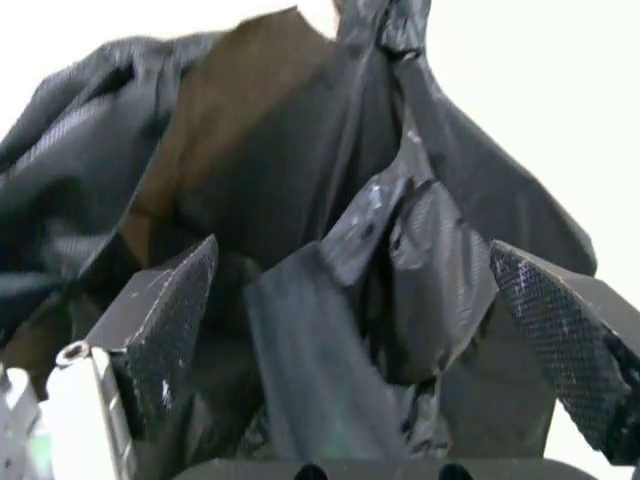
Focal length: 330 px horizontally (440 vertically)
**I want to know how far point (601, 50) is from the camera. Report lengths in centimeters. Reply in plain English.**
The distance from the camera to point (601, 50) is 19.3 centimeters.

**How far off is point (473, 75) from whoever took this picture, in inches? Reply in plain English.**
The range from the camera to point (473, 75) is 8.4 inches.

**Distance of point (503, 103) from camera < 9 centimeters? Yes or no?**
No

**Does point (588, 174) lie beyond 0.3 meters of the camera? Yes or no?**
No

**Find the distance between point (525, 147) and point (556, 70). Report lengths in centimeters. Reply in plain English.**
The estimated distance from point (556, 70) to point (525, 147) is 3.8 centimeters.

